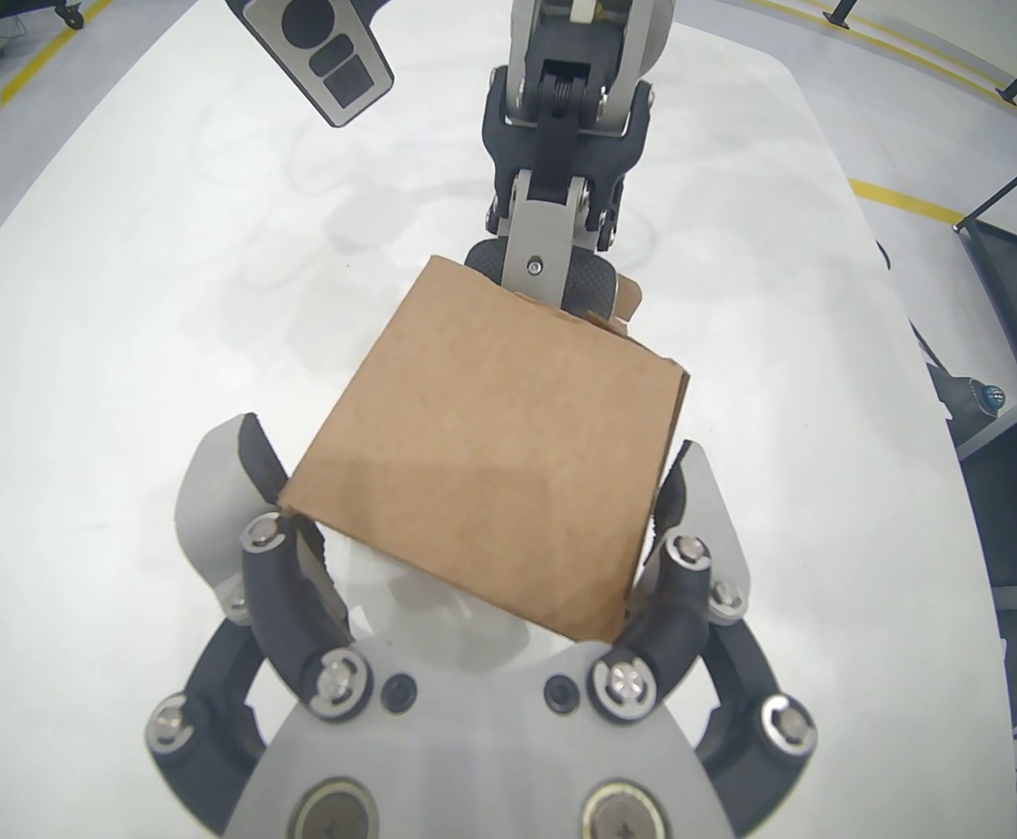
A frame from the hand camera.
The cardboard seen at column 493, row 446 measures 8.5 centimetres across.
